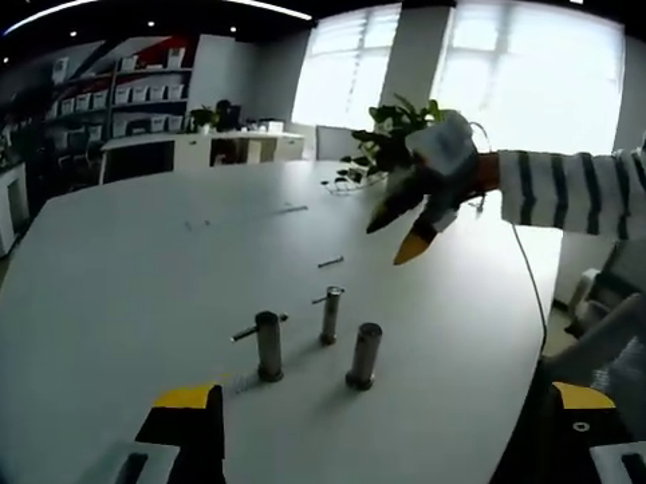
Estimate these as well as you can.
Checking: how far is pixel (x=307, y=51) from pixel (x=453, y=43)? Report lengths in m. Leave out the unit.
2.495

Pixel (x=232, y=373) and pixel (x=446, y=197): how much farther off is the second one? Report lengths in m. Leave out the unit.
0.094

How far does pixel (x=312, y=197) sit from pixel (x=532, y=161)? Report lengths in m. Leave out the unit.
0.580

